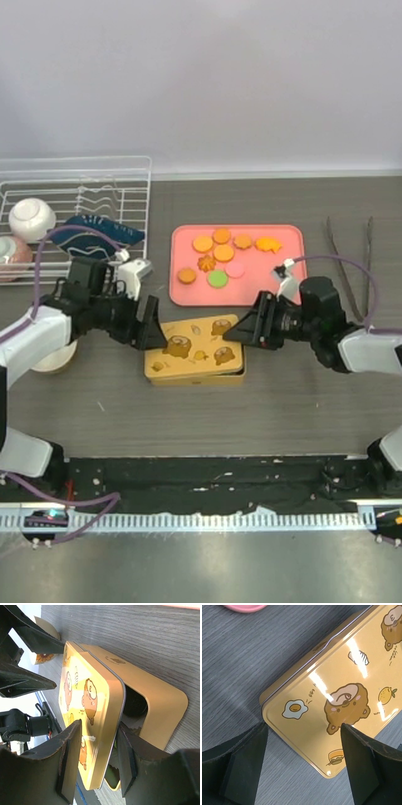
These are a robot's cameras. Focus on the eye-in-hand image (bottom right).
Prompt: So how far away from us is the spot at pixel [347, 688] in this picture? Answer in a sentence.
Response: The depth at the spot at pixel [347, 688] is 0.161 m.

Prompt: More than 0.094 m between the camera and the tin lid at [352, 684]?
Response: Yes

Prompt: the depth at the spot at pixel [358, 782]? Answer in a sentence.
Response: From the lens, the spot at pixel [358, 782] is about 0.099 m away.

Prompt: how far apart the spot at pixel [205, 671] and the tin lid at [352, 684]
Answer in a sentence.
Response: Measured point to point, the spot at pixel [205, 671] and the tin lid at [352, 684] are 0.144 m apart.

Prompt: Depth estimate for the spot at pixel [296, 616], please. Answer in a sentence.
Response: The camera is separated from the spot at pixel [296, 616] by 0.192 m.

